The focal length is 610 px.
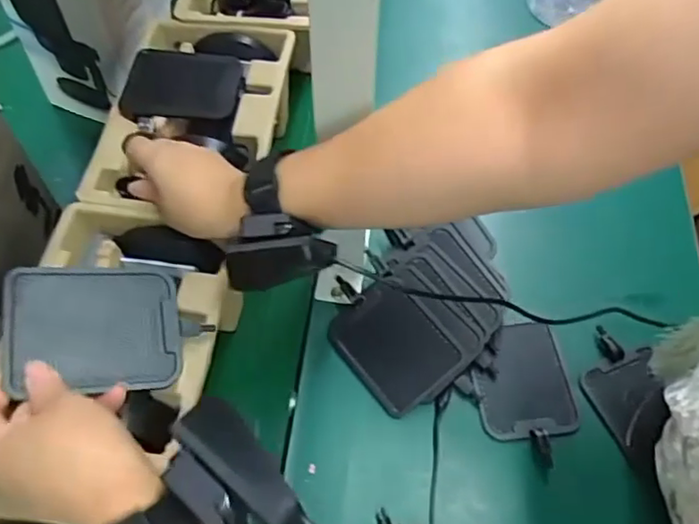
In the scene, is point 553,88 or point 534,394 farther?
point 534,394

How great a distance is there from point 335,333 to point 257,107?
8.21 inches

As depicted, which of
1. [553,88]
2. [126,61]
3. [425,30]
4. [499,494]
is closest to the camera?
[553,88]

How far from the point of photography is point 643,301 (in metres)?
0.546

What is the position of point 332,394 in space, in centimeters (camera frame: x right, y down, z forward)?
(-1.4, 10.9, 50.4)

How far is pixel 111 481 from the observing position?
0.862ft

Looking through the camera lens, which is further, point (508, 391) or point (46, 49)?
point (46, 49)

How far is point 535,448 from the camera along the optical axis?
0.477 m

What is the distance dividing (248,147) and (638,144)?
0.327 metres

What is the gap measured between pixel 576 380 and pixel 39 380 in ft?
1.316

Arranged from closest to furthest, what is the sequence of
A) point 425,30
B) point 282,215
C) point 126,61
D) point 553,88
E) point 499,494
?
point 553,88 → point 282,215 → point 499,494 → point 126,61 → point 425,30

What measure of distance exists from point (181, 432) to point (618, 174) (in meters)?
0.229

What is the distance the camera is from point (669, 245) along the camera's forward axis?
532mm

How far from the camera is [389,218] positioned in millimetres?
362

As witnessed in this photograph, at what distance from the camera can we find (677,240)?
530 millimetres

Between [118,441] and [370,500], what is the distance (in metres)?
0.239

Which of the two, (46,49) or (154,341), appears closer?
(154,341)

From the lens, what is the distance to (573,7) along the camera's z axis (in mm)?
758

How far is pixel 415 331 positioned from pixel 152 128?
281 mm

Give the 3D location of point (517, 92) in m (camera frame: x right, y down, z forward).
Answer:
(0.079, -0.080, 0.291)

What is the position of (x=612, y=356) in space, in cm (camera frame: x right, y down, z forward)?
(21.9, 7.9, 51.9)

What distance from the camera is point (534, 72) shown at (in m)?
0.286

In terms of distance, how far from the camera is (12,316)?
13.89 inches
